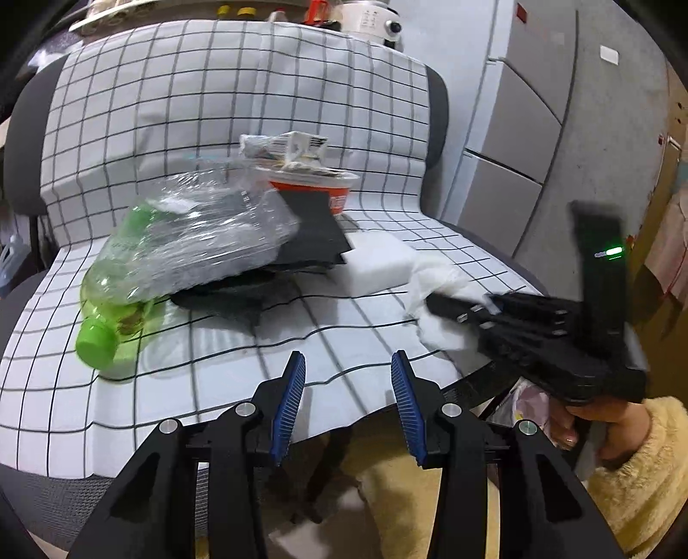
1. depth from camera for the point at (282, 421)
That's 0.078 m.
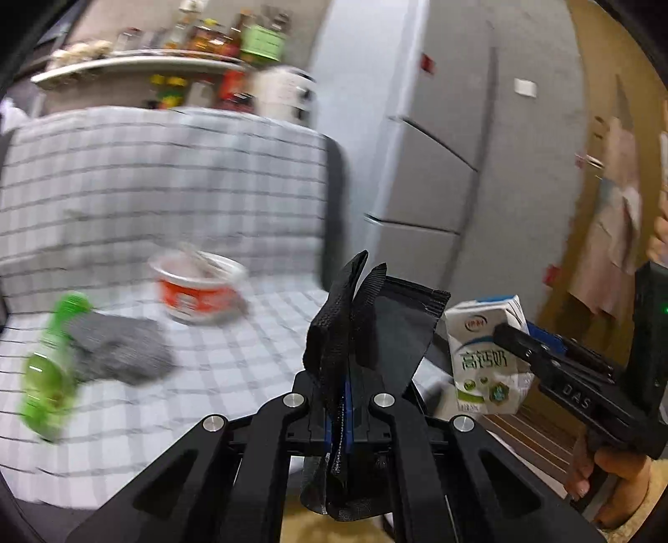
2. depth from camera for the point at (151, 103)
That's 0.492 m.
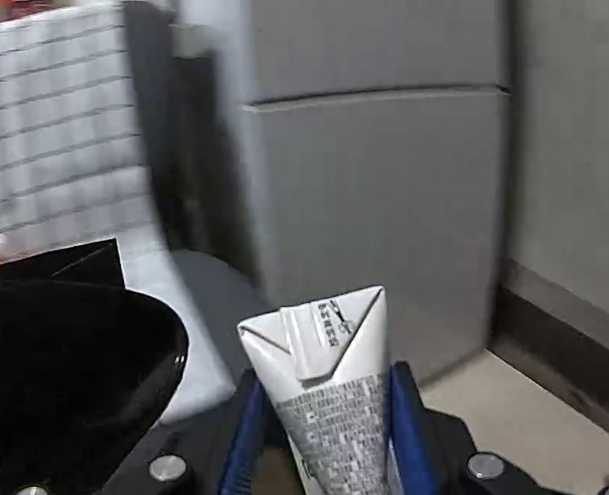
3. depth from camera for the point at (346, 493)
That's 0.096 m.
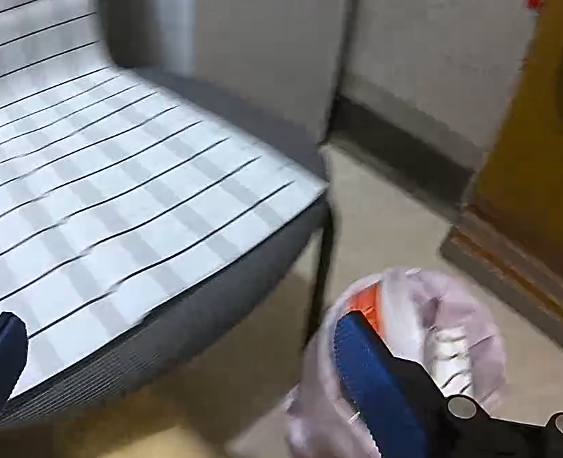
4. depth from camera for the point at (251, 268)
That's 0.299 m.
